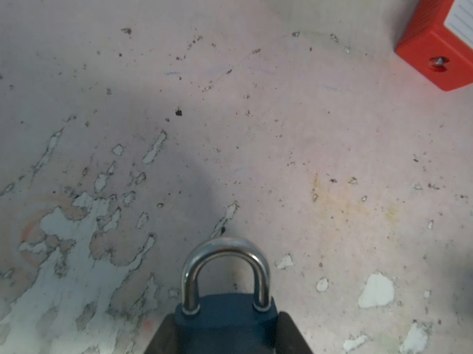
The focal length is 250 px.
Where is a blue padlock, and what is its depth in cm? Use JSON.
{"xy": [225, 327], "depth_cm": 8.1}
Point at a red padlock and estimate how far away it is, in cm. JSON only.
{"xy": [468, 5], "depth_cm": 11.8}
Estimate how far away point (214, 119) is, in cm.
12.0
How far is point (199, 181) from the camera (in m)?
0.119
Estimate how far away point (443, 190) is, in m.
0.140
